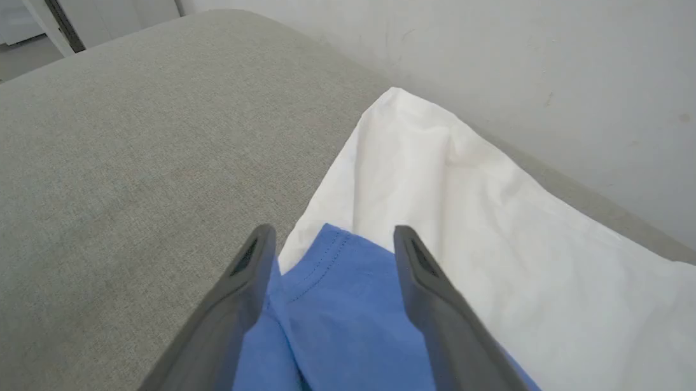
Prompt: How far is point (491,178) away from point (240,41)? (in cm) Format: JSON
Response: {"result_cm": 36.1}

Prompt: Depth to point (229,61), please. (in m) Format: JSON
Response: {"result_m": 0.372}

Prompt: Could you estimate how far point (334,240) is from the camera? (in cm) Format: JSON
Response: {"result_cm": 21.9}

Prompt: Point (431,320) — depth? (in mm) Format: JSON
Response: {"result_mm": 76}

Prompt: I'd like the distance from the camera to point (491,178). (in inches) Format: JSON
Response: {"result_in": 10.8}

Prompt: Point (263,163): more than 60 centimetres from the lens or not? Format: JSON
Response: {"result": false}

